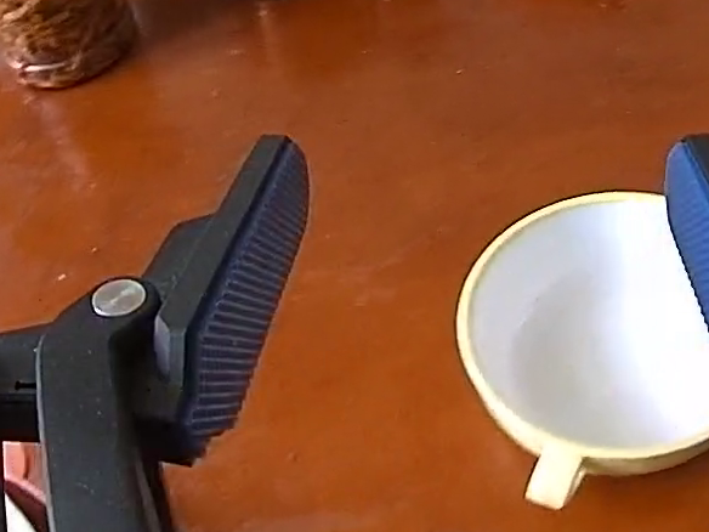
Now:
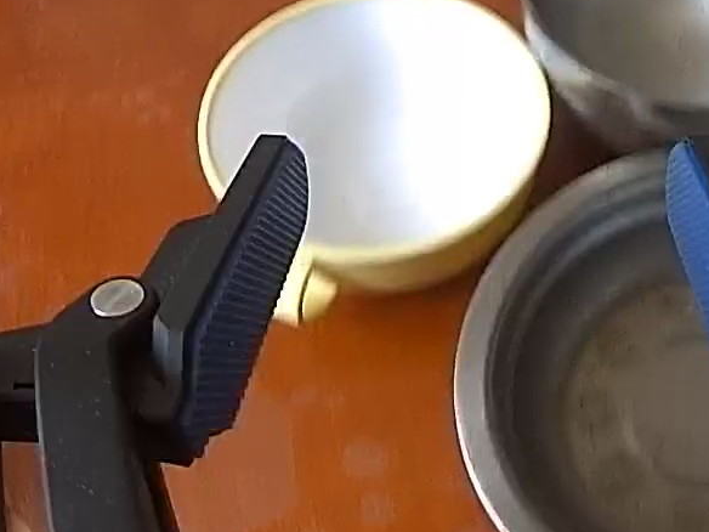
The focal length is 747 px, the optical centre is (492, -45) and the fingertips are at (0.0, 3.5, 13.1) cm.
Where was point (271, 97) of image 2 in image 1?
[514, 296]
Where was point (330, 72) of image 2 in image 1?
[571, 271]
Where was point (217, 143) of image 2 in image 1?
[479, 345]
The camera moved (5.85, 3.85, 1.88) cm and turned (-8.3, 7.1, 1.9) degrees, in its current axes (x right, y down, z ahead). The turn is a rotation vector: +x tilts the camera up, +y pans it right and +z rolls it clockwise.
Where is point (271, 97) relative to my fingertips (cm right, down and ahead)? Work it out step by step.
In image 1: (514, 296)
Lens distortion: too large to triangulate
Depth by eye ≈ 25.5 cm
Right of the camera ≈ -7.9 cm
Down from the camera ≈ 5.1 cm
Offset = (right, down, depth) - fingertips = (-7.9, 5.1, 25.5) - (0.0, 3.5, 13.1) = (-7.9, 1.6, 12.4) cm
Between the fingers? no
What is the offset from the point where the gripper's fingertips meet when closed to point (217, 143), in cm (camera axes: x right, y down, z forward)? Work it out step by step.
In image 1: (479, 345)
Lens distortion: too large to triangulate
Depth by eye ≈ 22.4 cm
Right of the camera ≈ -8.8 cm
Down from the camera ≈ 6.1 cm
Offset = (right, down, depth) - fingertips = (-8.8, 6.1, 22.4) - (0.0, 3.5, 13.1) = (-8.8, 2.6, 9.3) cm
Between the fingers? no
